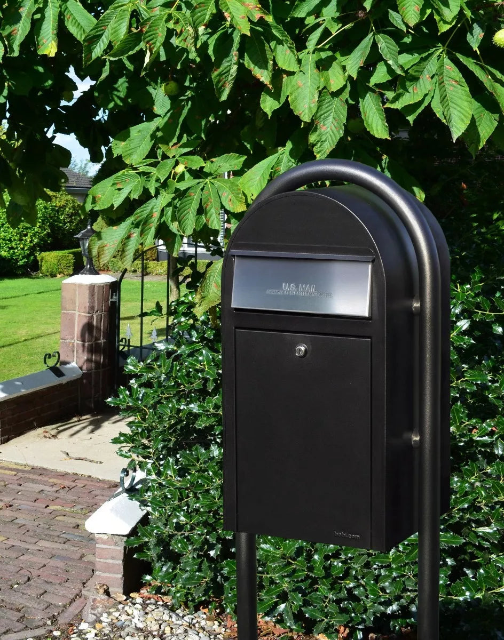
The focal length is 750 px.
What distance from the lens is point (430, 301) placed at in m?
1.71

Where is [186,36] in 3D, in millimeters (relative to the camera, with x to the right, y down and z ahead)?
(-246, -1058, 2777)

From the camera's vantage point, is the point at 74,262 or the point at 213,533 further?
the point at 74,262

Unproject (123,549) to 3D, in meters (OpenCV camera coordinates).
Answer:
(-0.68, 1.20, 3.90)

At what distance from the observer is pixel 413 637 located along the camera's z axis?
3418 mm

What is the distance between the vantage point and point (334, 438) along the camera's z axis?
1.71m

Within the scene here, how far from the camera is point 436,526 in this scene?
1771 mm

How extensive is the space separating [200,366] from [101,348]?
13.6 feet

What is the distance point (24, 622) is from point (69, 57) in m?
3.06

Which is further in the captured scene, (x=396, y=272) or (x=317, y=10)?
(x=317, y=10)

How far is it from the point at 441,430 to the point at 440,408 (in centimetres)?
10

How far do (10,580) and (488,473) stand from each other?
284cm

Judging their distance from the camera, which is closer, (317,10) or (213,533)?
(317,10)

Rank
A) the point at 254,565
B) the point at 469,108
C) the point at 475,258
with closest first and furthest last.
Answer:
the point at 254,565
the point at 469,108
the point at 475,258

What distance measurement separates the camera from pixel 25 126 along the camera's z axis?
4.34m

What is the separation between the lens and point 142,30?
292cm

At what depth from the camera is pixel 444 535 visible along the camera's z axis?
3.07m

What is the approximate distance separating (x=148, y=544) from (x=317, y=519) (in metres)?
2.26

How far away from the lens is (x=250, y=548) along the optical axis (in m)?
1.97

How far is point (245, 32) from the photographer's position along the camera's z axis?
2496 millimetres

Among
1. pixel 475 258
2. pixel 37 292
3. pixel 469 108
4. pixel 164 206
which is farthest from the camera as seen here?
pixel 37 292

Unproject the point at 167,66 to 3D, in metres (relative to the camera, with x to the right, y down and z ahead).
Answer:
(-0.39, -1.17, 3.45)

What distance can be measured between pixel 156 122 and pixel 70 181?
36.2m
